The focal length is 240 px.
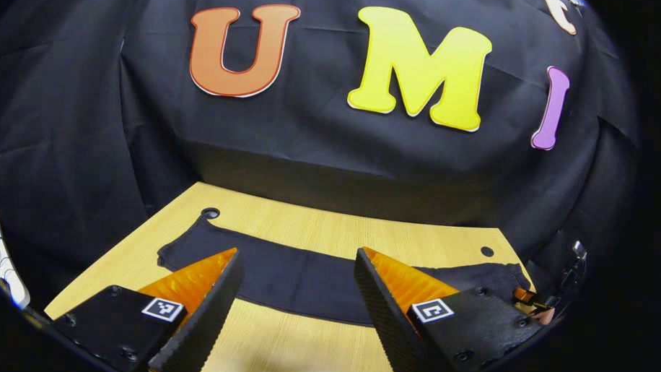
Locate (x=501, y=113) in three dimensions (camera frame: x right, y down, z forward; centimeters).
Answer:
(49.3, -20.8, 49.1)

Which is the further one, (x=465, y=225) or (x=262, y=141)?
(x=465, y=225)

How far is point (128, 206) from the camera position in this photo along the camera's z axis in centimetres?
60.7

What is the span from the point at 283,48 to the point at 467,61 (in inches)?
18.53

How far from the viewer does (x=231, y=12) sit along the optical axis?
402 millimetres

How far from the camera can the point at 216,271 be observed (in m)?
0.11

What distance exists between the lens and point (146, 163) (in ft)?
2.04

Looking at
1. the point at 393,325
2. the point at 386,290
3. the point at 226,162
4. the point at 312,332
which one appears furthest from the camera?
the point at 226,162

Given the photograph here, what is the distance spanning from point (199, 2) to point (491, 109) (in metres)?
0.91

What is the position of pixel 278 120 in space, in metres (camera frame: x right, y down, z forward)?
(-0.127, -0.180, 0.533)

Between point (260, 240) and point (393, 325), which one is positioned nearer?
point (393, 325)

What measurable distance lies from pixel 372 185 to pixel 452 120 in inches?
11.37

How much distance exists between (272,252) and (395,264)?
41.8 cm

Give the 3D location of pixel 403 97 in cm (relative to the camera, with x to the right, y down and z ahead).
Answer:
(17.9, -23.0, 49.1)

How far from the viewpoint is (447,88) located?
18.59 inches

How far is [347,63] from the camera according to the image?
460 millimetres

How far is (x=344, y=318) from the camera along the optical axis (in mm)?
356

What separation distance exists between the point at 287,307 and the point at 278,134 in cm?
44.2

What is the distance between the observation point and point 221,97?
0.51m

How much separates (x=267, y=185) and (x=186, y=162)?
30.1cm

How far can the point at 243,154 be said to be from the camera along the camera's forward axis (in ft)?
1.90

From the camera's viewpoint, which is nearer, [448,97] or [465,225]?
[448,97]

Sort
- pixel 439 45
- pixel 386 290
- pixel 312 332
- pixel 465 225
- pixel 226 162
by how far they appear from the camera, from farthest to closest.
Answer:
pixel 465 225, pixel 226 162, pixel 439 45, pixel 312 332, pixel 386 290
